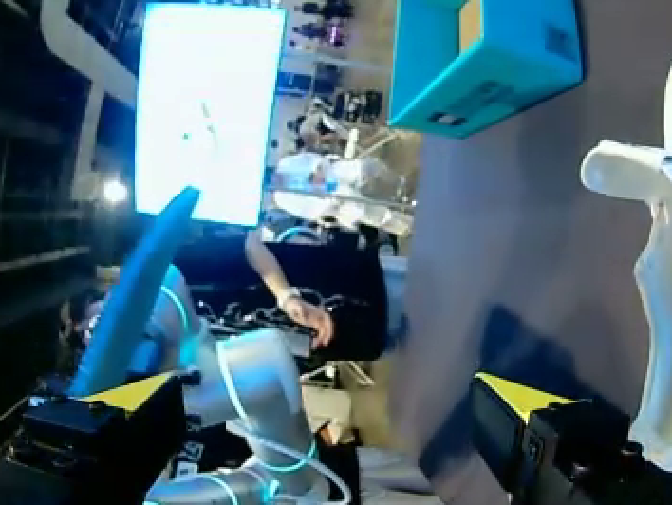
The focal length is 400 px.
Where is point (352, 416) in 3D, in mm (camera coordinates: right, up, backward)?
(185, -1844, -4227)

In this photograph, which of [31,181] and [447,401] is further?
[31,181]

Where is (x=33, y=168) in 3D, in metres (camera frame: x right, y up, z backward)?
(-3.738, 1.001, -3.824)

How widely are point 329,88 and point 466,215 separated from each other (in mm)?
5170

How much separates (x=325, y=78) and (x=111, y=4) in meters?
3.46

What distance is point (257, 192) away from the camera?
6.093 ft

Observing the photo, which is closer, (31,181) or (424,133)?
(424,133)

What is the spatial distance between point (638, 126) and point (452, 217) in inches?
17.65

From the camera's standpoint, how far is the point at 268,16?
1449mm

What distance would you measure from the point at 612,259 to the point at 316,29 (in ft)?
19.88

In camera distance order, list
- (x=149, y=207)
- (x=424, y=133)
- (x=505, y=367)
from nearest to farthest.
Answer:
1. (x=505, y=367)
2. (x=424, y=133)
3. (x=149, y=207)

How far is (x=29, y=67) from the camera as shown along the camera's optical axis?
327.6 centimetres

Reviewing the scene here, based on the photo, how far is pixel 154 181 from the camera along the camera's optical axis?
1.77 m

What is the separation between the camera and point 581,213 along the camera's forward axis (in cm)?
37.9

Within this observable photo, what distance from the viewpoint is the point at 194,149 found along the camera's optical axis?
1720 millimetres

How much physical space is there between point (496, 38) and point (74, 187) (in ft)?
19.05

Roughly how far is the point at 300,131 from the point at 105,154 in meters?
3.07

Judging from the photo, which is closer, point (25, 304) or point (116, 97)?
point (25, 304)

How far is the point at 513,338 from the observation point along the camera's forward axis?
0.49m

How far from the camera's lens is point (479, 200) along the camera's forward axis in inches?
24.68

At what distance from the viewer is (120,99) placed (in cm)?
523.7

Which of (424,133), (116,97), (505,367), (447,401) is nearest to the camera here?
(505,367)

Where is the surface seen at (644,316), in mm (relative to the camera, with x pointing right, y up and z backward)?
(275, -60, -276)
